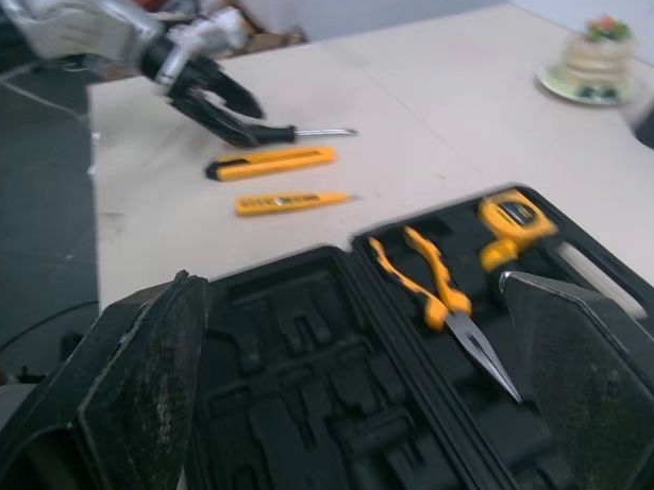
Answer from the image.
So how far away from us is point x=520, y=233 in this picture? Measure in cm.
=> 32.8 cm
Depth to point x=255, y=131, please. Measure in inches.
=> 17.9 in
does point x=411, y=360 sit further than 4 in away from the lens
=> yes
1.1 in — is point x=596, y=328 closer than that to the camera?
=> no
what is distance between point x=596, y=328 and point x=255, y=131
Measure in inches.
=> 16.9 in
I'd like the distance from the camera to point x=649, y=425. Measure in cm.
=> 5.6 cm
